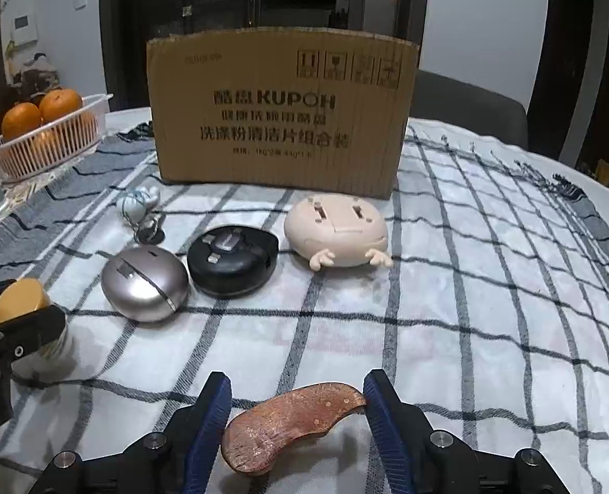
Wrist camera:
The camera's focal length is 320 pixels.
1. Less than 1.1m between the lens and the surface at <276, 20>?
Nope
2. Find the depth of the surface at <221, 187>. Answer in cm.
About 30.1cm from the camera.
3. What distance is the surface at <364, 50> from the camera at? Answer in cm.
Around 21.5cm.
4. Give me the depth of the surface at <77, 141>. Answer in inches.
16.1in or so.
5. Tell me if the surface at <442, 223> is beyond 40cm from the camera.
Nope
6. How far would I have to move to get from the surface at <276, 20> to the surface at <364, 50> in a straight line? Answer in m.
Approximately 2.445m.
